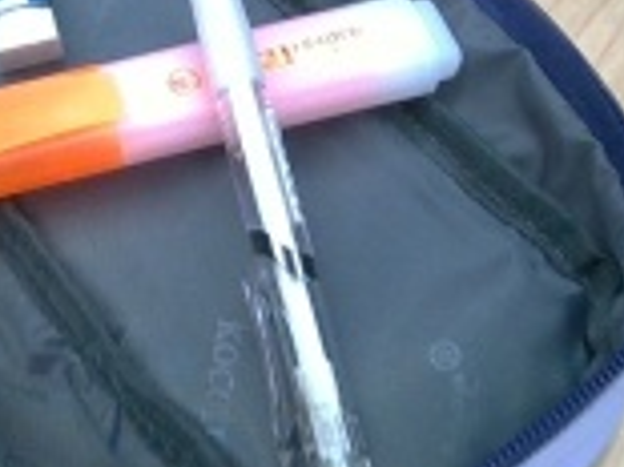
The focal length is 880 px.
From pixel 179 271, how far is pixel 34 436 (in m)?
0.050

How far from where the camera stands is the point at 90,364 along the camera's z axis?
0.181 m

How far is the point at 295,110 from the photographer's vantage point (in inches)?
7.72

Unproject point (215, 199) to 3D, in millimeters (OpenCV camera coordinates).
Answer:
(-23, -8, 203)

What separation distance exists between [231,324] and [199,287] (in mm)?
11

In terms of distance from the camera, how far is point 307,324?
0.173 metres

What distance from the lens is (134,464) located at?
173 millimetres

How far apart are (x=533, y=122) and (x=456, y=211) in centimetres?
2.7

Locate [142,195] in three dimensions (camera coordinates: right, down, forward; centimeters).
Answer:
(-4.0, -0.9, 20.1)

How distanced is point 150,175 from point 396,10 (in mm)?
69

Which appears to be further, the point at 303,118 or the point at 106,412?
the point at 303,118

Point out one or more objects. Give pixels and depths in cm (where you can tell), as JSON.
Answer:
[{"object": "orange-and-pink highlighter", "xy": [195, 98], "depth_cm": 18.9}, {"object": "clear pen", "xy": [263, 179]}]

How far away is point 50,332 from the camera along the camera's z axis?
18.3cm

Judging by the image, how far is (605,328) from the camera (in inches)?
7.49

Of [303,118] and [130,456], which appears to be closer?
[130,456]

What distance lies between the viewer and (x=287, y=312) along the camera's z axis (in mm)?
173

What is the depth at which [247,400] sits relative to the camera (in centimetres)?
18.3

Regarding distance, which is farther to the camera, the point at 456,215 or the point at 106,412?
the point at 456,215
